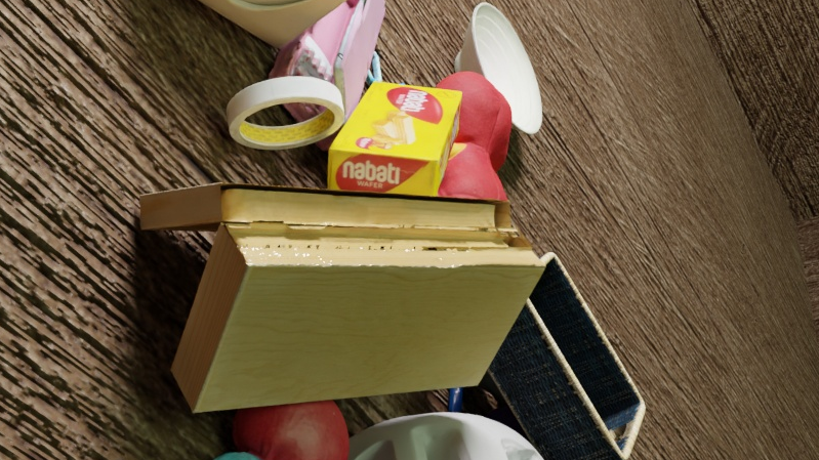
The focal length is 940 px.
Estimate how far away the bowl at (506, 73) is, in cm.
120.6
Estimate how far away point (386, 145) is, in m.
0.840
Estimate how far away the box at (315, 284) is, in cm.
67.1
